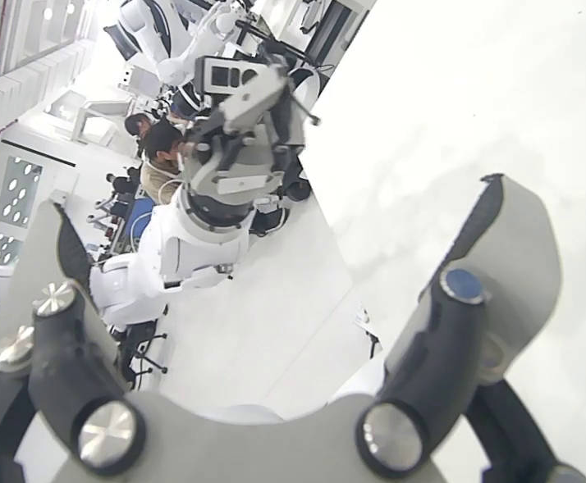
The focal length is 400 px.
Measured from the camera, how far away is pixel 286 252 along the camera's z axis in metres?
2.228

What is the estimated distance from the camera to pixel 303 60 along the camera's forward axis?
224.2cm

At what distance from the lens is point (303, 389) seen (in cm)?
178.8

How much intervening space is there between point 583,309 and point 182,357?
3.934m

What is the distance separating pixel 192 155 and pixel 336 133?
0.310m

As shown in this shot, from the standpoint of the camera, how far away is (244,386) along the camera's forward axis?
234.9 centimetres

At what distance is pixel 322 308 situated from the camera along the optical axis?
5.806 feet

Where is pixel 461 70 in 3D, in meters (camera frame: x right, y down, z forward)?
(0.160, -0.164, 0.341)

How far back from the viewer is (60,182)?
16.140 feet

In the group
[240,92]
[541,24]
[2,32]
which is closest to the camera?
[240,92]

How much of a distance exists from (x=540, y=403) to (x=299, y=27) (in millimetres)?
2824

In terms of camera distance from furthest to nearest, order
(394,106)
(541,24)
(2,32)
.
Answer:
1. (2,32)
2. (394,106)
3. (541,24)

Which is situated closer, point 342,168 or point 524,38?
point 524,38

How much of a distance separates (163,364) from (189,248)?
14.821 feet

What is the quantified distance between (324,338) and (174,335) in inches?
122.53

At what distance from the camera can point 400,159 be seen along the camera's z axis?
38.6 cm

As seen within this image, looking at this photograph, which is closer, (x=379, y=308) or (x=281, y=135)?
(x=281, y=135)

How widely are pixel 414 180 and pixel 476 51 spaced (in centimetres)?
13.0

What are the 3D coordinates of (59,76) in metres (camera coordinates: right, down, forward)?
(-3.462, -2.460, 4.883)

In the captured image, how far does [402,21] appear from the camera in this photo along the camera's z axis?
452 mm

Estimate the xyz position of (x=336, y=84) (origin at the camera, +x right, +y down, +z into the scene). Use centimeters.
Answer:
(7.2, -25.8, 57.5)

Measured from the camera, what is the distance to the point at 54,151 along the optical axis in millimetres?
4752

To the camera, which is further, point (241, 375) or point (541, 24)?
point (241, 375)
